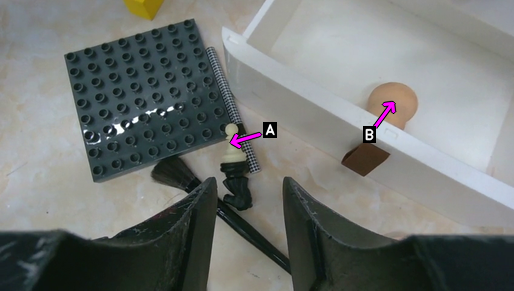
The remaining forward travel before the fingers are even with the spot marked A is 2.6 in.
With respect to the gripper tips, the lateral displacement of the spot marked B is 4.4 in right.
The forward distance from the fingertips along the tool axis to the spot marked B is 3.0 in.
